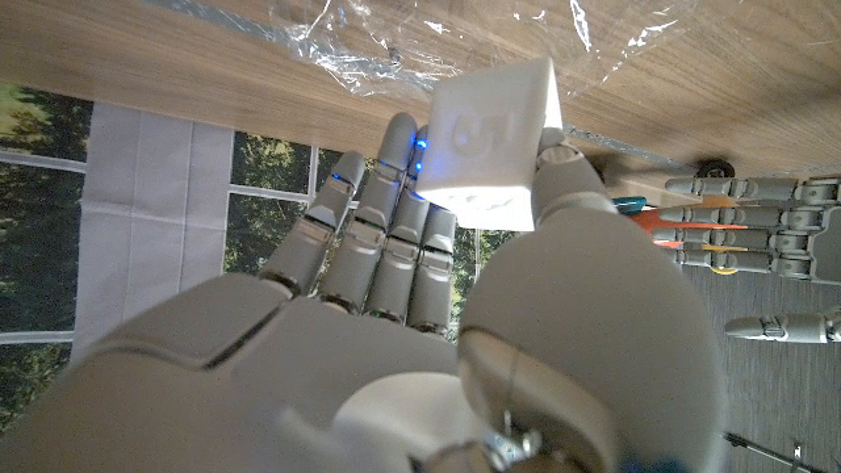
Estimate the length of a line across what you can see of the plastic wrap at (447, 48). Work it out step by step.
Physical size ≈ 28.1 cm
Edge pixels: (288, 48), (648, 48)
Apparent size = 648 - 288 = 360 px
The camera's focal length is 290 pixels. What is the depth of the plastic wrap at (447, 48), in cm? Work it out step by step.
Depth = focal length * physical size / apparent size = 290 * 28.1 / 360 = 22.6 cm
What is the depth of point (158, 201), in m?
0.40
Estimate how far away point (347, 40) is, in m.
0.23
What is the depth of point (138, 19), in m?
0.22
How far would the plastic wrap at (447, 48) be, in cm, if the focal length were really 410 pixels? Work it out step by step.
Depth = focal length * physical size / apparent size = 410 * 28.1 / 360 = 32.0 cm
